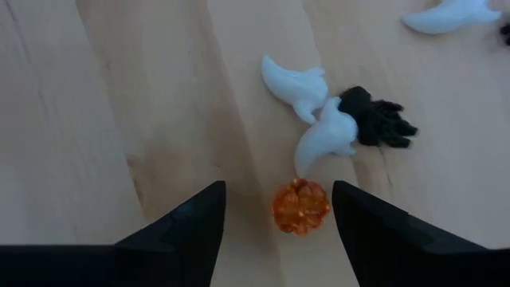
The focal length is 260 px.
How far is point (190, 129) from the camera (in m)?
0.107
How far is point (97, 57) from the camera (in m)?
0.104
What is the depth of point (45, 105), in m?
0.103
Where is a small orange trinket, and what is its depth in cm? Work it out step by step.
Location: (300, 206)
Edges: (276, 224), (324, 190)
Size in the image = sqrt((324 - 276)^2 + (224 - 190)^2) = 59 px
Real size ≈ 2.3 cm
Depth = focal length * real size / size in the image = 260 * 2.3 / 59 = 10.1 cm
